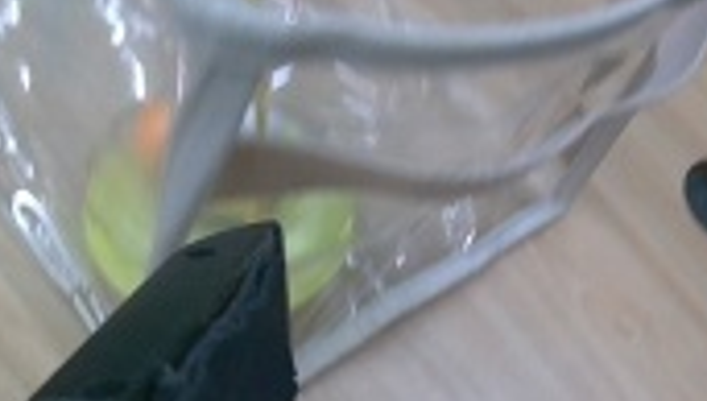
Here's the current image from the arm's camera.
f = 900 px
Input: Depth estimate for the spot at pixel (527, 217), please. Reply in plain English.
Output: The camera is 384 millimeters from the spot at pixel (527, 217).
Input: what depth is the spot at pixel (97, 254) at
Reply in plain English.
Output: It's about 331 millimeters away.
Input: what is distance of the spot at pixel (47, 183) to the camera
Reply in plain English.
Output: Its depth is about 354 millimeters.
Input: How far away from the viewer does the spot at pixel (494, 121) sit? Reply in plain English.
Output: Maybe 409 millimeters.
Input: Give me the depth of the spot at pixel (436, 159). Reply in plain English.
Output: Depth: 392 millimeters.
Input: In this picture, how far from the camera is the spot at pixel (630, 287)? Reply in plain English.
Output: The camera is 387 millimeters from the spot at pixel (630, 287).
Input: What's the depth of the spot at pixel (564, 312) in this frame? Reply in plain English.
Output: It's about 374 millimeters away.
Input: Distance of the spot at pixel (47, 183) relative to the spot at pixel (436, 159)? Reply in plain English.
Output: Looks like 152 millimeters.
